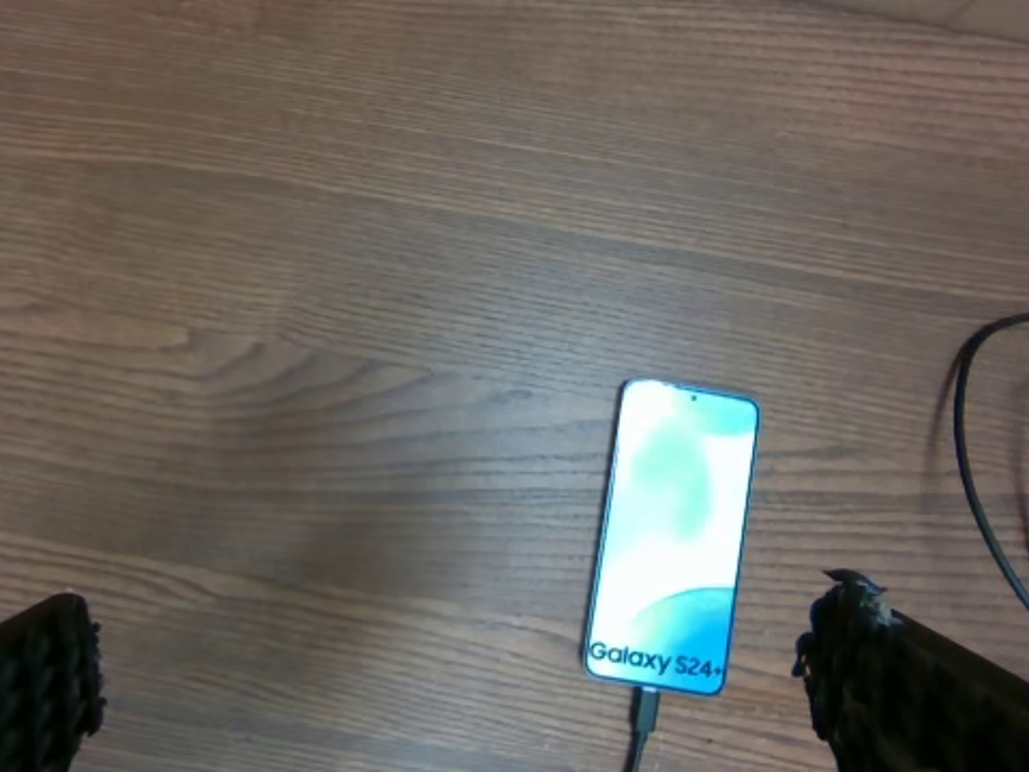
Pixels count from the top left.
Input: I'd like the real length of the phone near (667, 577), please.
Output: 15.9 cm
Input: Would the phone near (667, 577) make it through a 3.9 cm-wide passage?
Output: No
